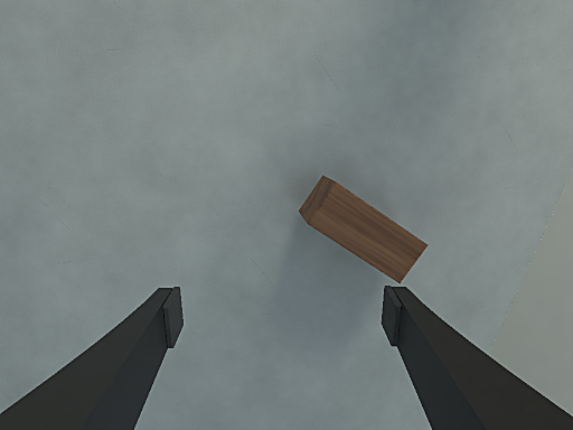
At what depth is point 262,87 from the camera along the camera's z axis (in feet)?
0.948

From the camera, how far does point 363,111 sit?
0.300 m

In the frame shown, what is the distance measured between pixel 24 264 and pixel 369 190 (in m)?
0.285

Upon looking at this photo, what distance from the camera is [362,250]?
27.1cm

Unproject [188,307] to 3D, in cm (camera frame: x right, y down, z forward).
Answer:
(-8.3, 7.9, 31.9)

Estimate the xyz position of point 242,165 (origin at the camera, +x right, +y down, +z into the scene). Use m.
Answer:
(-0.035, -0.040, 0.299)

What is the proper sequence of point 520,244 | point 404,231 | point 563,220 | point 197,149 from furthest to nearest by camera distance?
point 563,220, point 520,244, point 197,149, point 404,231

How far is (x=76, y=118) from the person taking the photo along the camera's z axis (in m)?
0.280

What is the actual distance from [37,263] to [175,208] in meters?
0.118

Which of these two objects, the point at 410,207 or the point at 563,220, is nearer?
the point at 410,207

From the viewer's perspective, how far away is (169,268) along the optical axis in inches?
12.21

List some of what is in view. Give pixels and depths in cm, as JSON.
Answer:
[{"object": "block", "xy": [362, 228], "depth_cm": 26.8}]

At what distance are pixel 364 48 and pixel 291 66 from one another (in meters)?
0.058

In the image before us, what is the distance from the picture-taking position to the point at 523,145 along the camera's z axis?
0.319m

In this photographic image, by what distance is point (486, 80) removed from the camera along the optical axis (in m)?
0.305

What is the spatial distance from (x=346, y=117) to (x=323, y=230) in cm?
9.8

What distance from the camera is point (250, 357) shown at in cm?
33.4

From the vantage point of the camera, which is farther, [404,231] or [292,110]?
[292,110]
